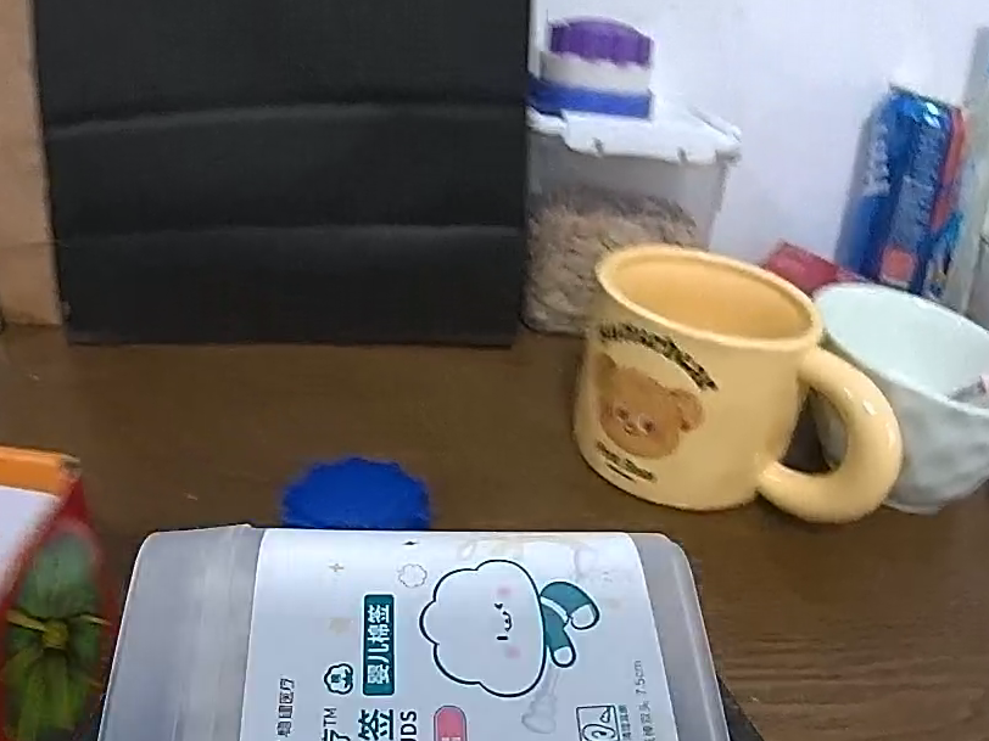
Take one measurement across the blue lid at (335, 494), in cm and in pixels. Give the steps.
True size ~ 5.2 cm
Edge pixels: (281, 494), (429, 494)
Apparent size = 429 - 281 = 148 px
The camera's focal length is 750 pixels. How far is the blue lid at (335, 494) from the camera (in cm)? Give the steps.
Depth = focal length * true size / apparent size = 750 * 5.2 / 148 = 26.4 cm
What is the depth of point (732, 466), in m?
0.270
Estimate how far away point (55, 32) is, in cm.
29.6
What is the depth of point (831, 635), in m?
0.227
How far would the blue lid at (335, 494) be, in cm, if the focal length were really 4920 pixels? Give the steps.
Depth = focal length * true size / apparent size = 4920 * 5.2 / 148 = 172.9 cm
